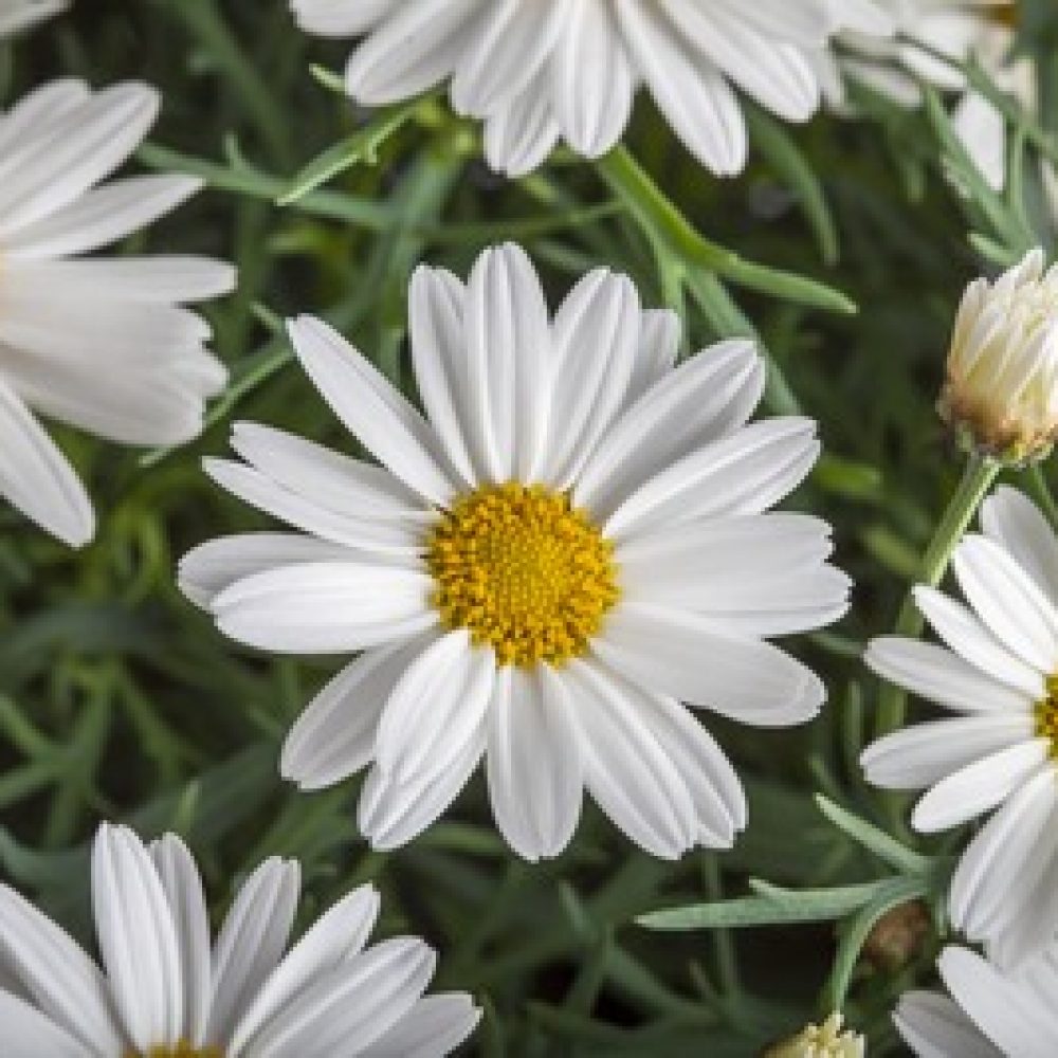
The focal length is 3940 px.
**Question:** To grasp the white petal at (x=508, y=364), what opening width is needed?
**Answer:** Approximately 0.006 m.

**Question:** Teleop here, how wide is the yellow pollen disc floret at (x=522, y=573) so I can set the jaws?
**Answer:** 0.014 m or so.

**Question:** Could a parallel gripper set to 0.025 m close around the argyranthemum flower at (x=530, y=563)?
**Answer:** no

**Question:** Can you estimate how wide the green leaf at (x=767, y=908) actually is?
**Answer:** Probably around 0.003 m.

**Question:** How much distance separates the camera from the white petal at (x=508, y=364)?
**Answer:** About 0.290 m from the camera.

